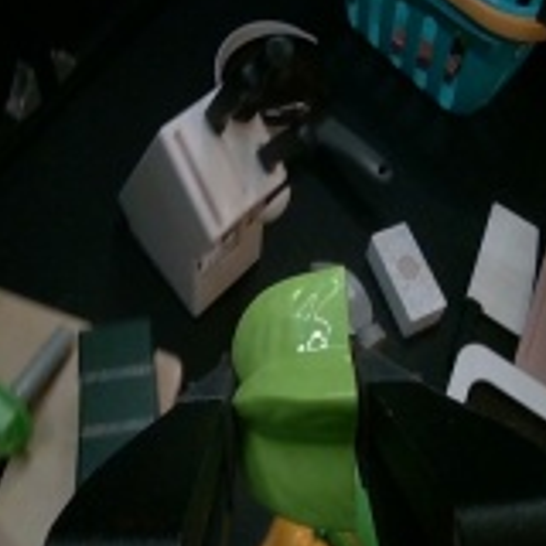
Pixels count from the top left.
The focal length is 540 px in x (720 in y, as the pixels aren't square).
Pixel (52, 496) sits 27.1 centimetres from the camera.
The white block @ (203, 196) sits 36.6 centimetres from the camera.
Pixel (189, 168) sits 36.6 centimetres from the camera.
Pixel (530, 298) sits 47.0 centimetres from the camera.
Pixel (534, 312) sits 46.0 centimetres from the camera.
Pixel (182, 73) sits 57.1 centimetres from the camera.
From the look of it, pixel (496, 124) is 56.7 centimetres from the camera.
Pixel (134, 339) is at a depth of 27.0 centimetres.
